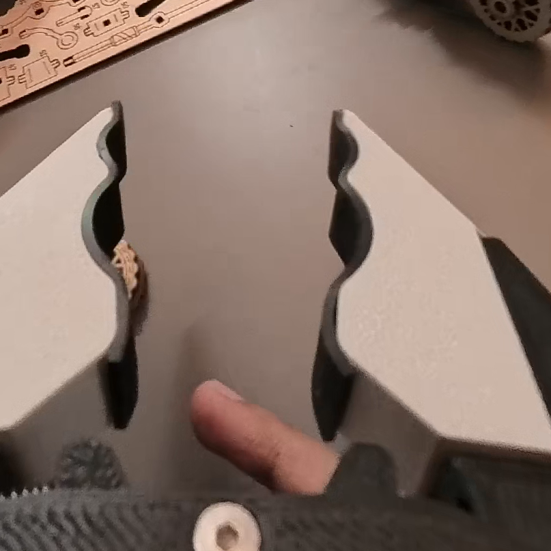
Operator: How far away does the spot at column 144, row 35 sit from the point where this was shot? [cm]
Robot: roughly 22.1 cm
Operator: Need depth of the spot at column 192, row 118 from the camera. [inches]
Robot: roughly 8.1 in
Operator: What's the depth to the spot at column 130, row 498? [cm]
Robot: roughly 5.8 cm
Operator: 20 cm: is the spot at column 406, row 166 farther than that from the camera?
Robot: no
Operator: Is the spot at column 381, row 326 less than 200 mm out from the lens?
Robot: yes
